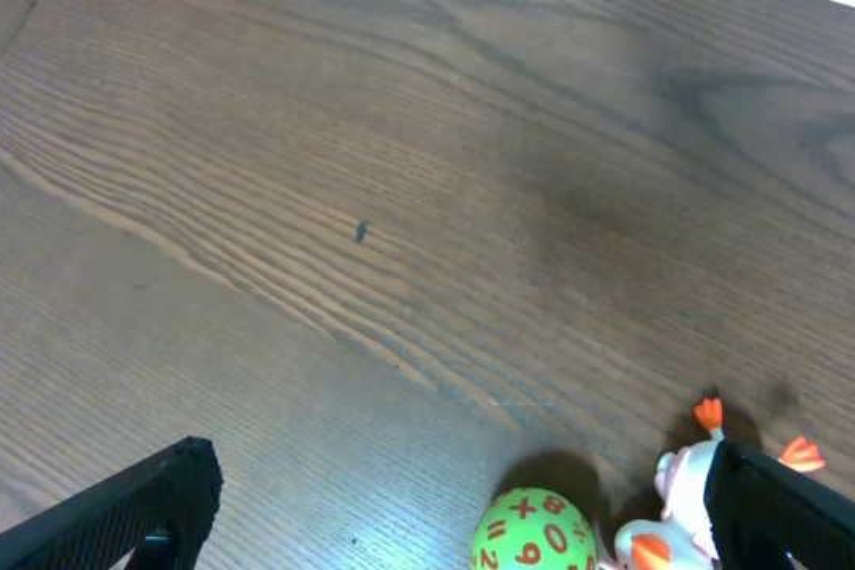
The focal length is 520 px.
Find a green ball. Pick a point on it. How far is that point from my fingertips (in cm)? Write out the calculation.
Where the fingertips would meet: at (448, 468), depth: about 9.5 cm
Green ball: at (532, 535), depth: about 25.1 cm
Forward = object depth - fingertip depth = 25.1 - 9.5 = 15.6 cm
Right of the fingertips: about 4.0 cm
Down from the fingertips: about 8.9 cm
Straight-line distance = sqrt(forward^2 + right^2 + down^2) = sqrt(15.6^2 + 4.0^2 + 8.9^2) = 18.4 cm
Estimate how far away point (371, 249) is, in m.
0.353
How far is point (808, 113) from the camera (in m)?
0.334
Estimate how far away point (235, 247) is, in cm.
36.7
